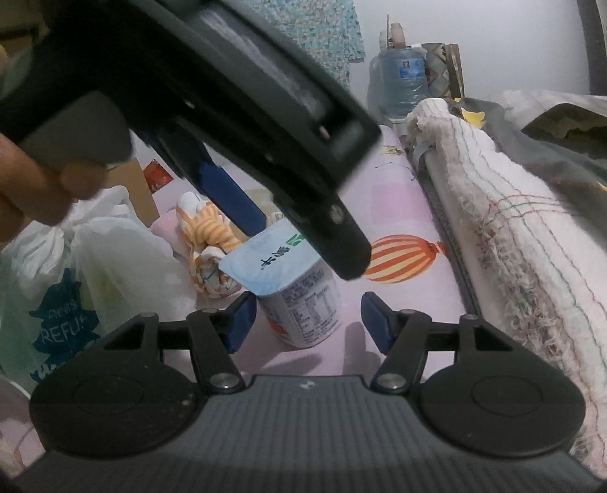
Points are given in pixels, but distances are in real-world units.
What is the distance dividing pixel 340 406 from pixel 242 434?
0.021 m

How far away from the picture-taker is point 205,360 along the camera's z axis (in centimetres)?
6.7

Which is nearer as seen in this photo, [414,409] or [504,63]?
[414,409]

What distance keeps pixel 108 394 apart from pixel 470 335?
101mm

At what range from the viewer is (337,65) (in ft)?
4.420

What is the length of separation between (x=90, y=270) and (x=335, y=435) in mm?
211

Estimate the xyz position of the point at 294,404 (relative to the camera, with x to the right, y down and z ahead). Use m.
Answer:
(-0.003, 0.032, 0.052)

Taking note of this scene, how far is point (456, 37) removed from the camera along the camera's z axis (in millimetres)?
1319

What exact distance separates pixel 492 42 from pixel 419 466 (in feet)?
7.774

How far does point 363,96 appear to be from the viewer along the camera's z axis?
1.466 m

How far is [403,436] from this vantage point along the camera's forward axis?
0.137 feet

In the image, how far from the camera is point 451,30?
4.249 feet

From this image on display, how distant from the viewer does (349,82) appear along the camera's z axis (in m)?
1.411

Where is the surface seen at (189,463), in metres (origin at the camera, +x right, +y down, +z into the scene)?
(-0.021, 0.037, 0.035)

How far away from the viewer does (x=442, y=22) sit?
1269 mm

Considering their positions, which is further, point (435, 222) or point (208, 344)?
point (435, 222)

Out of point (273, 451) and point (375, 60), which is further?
point (375, 60)

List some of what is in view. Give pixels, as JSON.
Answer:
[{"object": "cardboard box", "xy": [137, 190]}, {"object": "tied white plastic bag", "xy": [87, 273]}, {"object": "cup", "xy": [300, 296]}, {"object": "orange-striped cloth roll", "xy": [209, 235]}]
